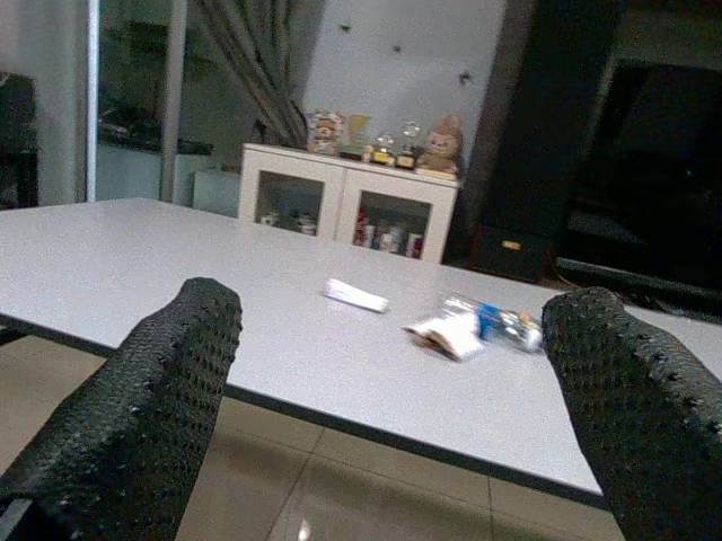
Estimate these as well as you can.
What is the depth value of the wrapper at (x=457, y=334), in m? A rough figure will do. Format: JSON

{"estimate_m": 0.60}

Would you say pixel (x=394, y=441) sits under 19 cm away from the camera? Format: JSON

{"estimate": false}

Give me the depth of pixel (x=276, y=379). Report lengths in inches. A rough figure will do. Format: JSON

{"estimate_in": 18}

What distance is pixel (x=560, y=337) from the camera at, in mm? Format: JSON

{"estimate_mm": 99}

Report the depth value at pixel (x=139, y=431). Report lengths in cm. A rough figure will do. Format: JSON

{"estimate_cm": 6}

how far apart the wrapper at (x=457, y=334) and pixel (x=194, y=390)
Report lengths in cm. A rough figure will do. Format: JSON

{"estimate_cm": 55}

